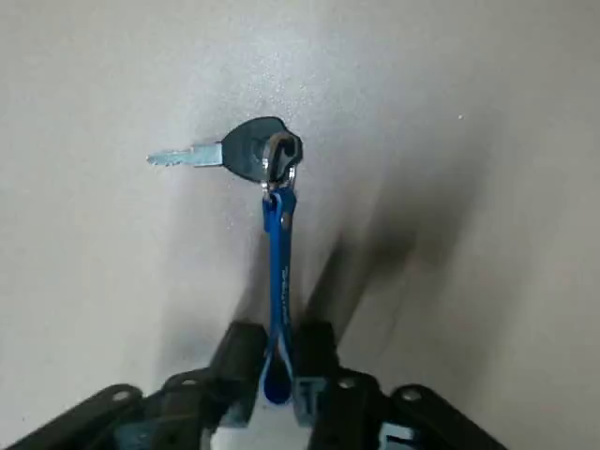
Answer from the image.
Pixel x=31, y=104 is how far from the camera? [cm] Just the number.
15.3
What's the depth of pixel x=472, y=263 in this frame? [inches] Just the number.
6.4
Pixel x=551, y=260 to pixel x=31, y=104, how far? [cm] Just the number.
23.8
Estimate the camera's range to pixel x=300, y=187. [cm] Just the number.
15.8
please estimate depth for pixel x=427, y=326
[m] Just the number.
0.168
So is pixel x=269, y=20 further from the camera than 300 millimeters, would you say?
nope
